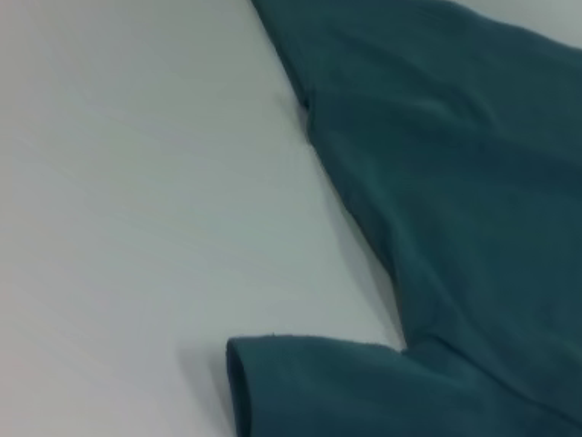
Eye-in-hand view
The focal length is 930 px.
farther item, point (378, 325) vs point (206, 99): point (206, 99)
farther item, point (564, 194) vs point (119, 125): point (564, 194)
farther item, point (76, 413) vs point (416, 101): point (416, 101)
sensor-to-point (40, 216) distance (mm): 297
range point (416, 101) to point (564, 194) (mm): 92
